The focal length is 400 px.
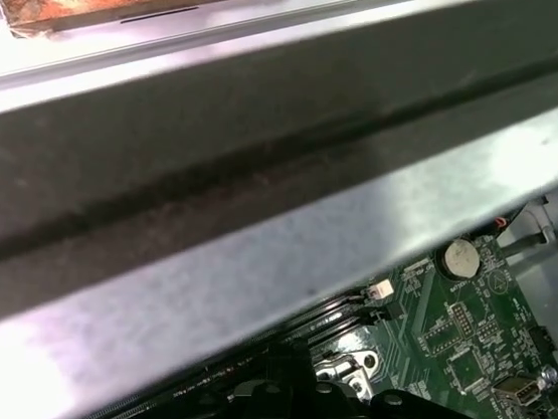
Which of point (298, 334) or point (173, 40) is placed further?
point (173, 40)

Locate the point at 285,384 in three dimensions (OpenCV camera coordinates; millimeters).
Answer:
(2, 49, 112)

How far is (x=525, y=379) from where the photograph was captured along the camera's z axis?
193 millimetres

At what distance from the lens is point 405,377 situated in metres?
0.18

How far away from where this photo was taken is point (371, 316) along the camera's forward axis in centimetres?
17.6

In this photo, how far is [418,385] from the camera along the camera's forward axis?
18.6cm

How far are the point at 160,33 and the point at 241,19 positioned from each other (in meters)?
0.05

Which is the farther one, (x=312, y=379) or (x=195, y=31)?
(x=195, y=31)

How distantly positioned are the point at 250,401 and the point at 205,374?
2.61 inches

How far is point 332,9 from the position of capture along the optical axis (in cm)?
25.0

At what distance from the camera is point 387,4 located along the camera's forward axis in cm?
26.4

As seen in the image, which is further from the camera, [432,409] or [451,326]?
[451,326]

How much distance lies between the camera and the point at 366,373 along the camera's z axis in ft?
0.58

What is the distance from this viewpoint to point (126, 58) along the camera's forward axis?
20.7 centimetres

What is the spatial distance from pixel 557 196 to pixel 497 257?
0.229ft

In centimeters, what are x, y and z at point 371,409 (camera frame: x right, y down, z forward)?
(2.5, 5.3, 10.7)

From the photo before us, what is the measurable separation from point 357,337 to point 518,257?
0.401 feet

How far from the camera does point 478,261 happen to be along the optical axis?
203 mm

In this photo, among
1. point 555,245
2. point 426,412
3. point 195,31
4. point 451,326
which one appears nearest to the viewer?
point 426,412

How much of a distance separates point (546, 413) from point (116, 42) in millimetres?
283

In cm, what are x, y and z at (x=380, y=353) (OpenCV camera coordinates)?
(4.6, 6.6, 18.4)

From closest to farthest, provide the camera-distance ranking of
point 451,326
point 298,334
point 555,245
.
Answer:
point 298,334, point 451,326, point 555,245
